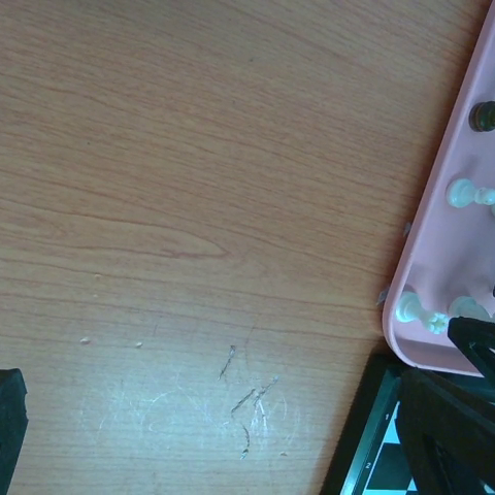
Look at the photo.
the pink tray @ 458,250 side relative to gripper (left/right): right
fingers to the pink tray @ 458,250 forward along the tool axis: 14 cm
